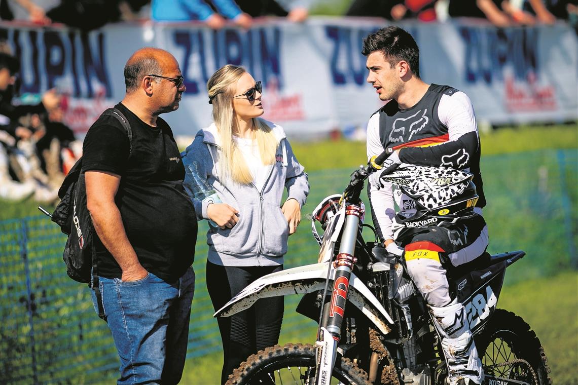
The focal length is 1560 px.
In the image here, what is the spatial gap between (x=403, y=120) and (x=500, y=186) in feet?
36.0

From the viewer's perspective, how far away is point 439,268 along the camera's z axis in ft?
25.3

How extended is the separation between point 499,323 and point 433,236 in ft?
4.08

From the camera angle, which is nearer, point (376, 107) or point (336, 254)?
point (336, 254)

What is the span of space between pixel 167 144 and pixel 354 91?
1392cm

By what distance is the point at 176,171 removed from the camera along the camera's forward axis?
7.82 m

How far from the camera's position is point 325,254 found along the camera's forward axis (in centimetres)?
772

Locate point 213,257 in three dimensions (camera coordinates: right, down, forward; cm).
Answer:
(-42, 36, 864)

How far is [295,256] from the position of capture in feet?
50.5

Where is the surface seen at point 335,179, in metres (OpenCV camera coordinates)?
(0.47, -0.13, 15.80)

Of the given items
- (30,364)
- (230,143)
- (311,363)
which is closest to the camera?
(311,363)

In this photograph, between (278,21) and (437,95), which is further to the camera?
(278,21)

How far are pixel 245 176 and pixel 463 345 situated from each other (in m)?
1.56

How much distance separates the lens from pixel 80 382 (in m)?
12.0

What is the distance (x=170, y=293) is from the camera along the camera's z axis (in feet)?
25.3

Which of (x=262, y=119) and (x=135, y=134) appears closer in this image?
(x=135, y=134)

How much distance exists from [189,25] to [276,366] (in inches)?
451

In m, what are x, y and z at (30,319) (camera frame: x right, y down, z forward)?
(-1.89, 0.93, 11.44)

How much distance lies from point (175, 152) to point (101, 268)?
780 mm

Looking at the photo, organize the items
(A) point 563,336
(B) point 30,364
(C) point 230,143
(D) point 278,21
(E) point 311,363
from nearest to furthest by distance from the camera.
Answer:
(E) point 311,363, (C) point 230,143, (B) point 30,364, (A) point 563,336, (D) point 278,21

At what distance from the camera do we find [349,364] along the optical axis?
7328mm

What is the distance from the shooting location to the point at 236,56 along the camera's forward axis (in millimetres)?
19094

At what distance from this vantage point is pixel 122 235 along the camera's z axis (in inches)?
282
